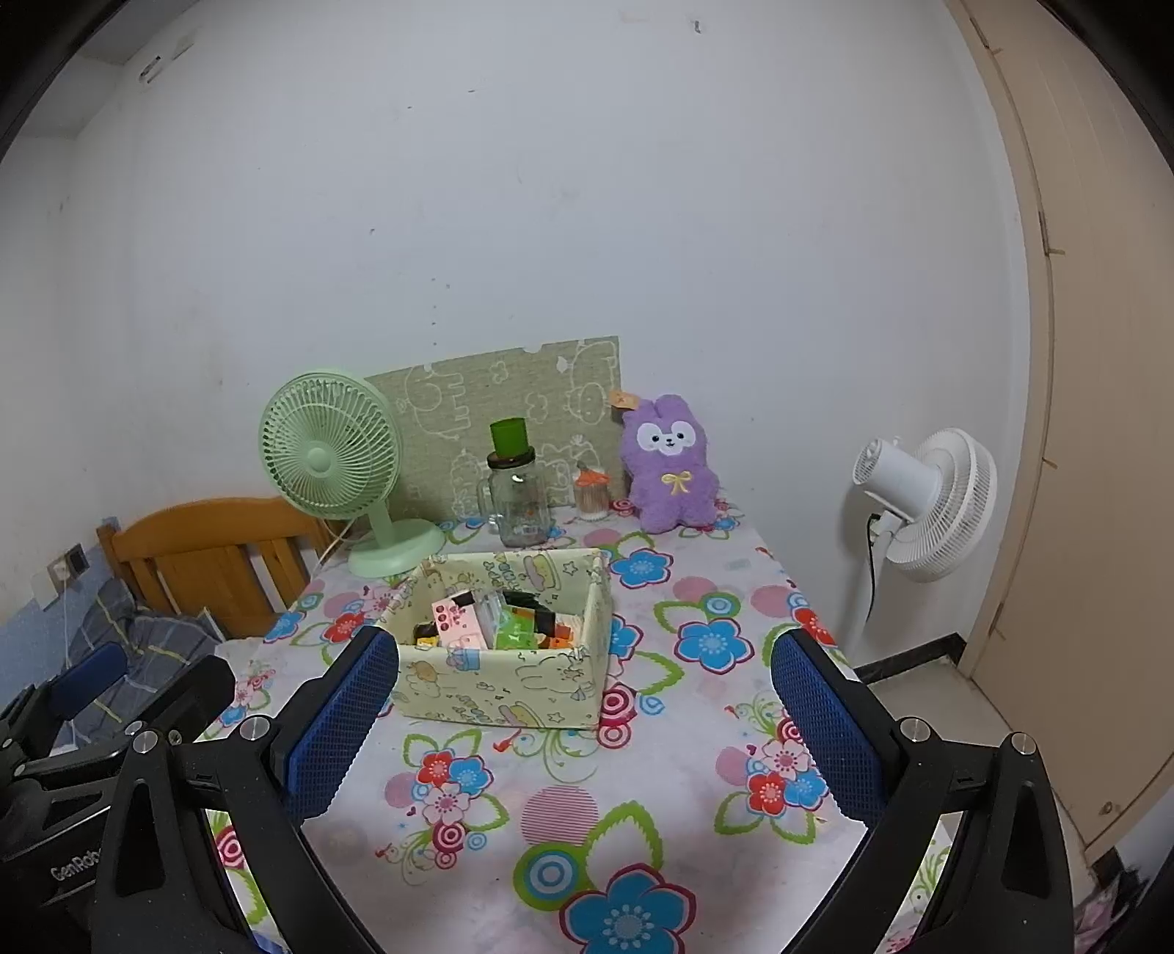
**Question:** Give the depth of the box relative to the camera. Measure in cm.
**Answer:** approx. 33.9cm

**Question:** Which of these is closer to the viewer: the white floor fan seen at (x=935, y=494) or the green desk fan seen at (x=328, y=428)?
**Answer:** the green desk fan

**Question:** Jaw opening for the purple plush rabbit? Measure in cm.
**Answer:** approx. 11.9cm

